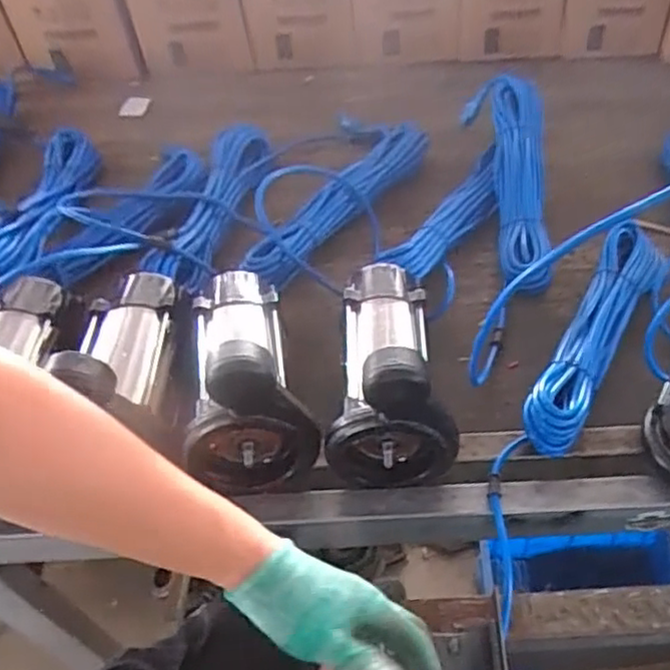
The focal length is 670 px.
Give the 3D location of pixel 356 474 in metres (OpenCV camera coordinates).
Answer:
(0.022, 0.141, 0.657)

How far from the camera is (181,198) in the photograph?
0.927 m

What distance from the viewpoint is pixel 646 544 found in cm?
128.5

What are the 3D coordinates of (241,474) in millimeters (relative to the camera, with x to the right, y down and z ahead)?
(-87, 138, 652)

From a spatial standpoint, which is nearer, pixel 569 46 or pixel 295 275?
pixel 295 275

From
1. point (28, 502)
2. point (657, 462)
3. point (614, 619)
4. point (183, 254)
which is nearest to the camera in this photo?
point (28, 502)

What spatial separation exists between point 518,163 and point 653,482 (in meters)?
0.458

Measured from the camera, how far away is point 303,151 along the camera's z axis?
3.405 ft

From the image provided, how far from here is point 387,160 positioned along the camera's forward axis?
3.107 feet

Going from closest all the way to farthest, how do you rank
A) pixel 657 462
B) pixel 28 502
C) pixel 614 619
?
pixel 28 502 < pixel 614 619 < pixel 657 462

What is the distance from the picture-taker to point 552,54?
3.862 ft

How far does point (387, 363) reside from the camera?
1.790 ft

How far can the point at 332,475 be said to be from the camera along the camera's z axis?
659mm

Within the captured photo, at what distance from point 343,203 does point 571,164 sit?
0.326 m

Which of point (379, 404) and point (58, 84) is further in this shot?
point (58, 84)

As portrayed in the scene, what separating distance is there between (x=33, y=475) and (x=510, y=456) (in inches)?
16.63

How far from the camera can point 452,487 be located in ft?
2.089

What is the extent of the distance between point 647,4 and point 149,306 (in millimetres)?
934

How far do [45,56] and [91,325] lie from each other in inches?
23.98

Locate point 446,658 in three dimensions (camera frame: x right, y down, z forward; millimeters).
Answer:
(93, 273, 525)

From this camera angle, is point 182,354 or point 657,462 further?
point 182,354

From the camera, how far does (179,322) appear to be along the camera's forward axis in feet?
2.432

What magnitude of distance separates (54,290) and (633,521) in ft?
2.157
